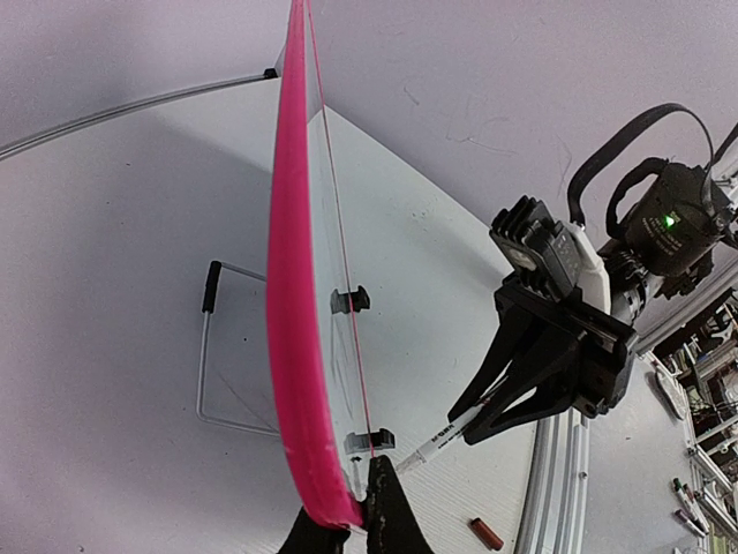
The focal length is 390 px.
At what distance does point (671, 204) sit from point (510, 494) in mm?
339

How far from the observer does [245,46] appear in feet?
2.167

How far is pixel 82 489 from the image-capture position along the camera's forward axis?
0.195 metres

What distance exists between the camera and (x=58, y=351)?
245mm

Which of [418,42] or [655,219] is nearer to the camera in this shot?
[655,219]

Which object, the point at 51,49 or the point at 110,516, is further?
the point at 51,49

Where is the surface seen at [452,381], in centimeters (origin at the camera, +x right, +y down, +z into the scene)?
(10.8, 12.9, 43.5)

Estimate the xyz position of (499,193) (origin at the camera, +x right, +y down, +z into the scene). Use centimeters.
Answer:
(28.6, -15.6, 75.4)

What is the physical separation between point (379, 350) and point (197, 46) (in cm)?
56.2

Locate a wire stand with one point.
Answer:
(204, 346)

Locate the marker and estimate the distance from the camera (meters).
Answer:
(444, 433), 0.204 meters

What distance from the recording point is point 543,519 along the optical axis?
0.343 meters

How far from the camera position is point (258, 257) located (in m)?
0.417

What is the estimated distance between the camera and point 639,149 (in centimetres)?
56.6

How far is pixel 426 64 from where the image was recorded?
0.685m

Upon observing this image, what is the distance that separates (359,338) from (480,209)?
50.0 cm

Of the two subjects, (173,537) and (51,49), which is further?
(51,49)

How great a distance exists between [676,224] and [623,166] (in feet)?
1.771

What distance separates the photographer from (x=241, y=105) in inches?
24.29
